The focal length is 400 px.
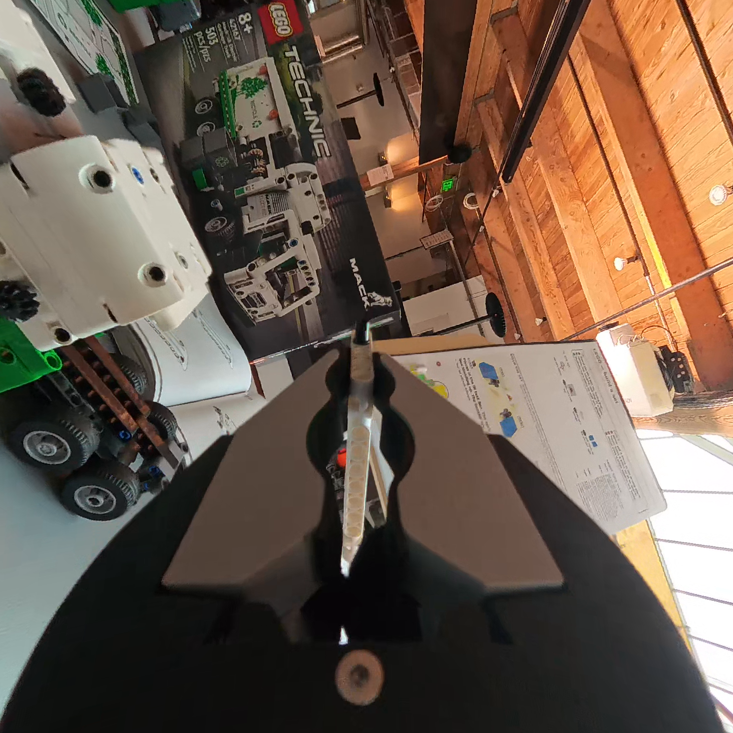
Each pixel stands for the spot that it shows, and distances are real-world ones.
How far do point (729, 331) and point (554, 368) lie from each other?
11.878 feet

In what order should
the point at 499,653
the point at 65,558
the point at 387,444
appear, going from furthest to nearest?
the point at 65,558 > the point at 387,444 > the point at 499,653

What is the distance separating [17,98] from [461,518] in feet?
0.633

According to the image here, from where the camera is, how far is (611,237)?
4.363 metres

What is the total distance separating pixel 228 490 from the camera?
3.10 inches

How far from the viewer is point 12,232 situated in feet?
0.443

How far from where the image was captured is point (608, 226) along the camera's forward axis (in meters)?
4.369

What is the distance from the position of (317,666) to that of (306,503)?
31 mm

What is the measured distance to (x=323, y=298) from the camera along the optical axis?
0.442 meters

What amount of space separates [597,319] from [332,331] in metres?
4.819

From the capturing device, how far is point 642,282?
404.5cm

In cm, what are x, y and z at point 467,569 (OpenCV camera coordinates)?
(1.7, 3.3, 6.3)

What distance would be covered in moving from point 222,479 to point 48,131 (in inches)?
6.04

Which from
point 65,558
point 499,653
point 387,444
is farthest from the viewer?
point 65,558

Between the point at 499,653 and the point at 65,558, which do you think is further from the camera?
the point at 65,558

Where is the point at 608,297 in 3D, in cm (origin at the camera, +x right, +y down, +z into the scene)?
(265.8, -72.9, 450.7)

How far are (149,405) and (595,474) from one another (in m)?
0.565

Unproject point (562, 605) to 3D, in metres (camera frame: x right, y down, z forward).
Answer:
(0.030, 0.036, 0.058)

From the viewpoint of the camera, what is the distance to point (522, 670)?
47 mm

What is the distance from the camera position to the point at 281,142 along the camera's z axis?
1.475ft

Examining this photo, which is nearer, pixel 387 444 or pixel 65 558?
pixel 387 444

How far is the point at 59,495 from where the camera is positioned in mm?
184
